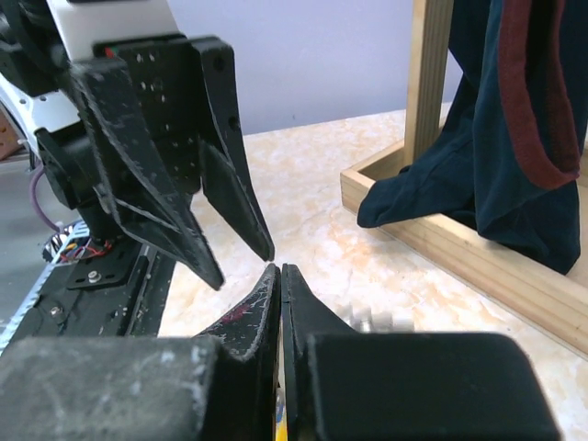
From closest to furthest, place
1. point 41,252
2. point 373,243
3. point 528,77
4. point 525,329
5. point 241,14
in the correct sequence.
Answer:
point 528,77 → point 525,329 → point 373,243 → point 41,252 → point 241,14

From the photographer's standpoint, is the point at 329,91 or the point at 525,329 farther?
the point at 329,91

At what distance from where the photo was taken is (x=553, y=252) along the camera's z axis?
299 millimetres

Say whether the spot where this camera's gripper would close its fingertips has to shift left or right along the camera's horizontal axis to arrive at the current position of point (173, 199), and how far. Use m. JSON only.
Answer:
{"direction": "left", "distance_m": 0.057}

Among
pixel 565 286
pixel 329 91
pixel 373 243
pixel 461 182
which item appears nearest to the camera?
pixel 565 286

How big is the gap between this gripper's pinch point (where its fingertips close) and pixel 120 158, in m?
0.109

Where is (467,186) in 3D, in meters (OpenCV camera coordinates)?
(0.167, -0.036, 0.346)

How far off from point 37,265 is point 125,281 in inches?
5.70

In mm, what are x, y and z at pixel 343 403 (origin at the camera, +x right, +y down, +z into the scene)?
(4, 16, 32)

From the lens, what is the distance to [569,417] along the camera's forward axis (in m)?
0.243

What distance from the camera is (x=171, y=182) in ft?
0.594

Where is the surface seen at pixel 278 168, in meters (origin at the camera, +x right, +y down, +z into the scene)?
(-0.024, -0.086, 0.566)

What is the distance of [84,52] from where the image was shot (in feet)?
0.544

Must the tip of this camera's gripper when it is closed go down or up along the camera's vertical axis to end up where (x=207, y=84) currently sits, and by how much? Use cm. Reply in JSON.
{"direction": "up", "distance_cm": 9.3}

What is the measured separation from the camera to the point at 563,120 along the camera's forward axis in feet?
0.685

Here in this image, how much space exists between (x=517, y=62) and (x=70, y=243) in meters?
0.513

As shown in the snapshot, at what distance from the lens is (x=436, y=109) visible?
433mm

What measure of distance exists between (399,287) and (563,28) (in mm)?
233

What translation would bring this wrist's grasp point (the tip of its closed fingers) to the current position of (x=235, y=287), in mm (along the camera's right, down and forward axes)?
(-58, 47, 233)

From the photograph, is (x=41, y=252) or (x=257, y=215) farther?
(x=41, y=252)

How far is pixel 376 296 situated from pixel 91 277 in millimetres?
312

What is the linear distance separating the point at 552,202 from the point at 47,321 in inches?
19.35

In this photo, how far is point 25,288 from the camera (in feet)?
1.379

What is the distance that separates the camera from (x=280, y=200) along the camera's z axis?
1.625 feet

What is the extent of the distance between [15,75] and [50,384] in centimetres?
31.2

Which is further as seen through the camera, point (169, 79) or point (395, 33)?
point (395, 33)

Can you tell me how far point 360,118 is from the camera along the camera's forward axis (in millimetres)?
669
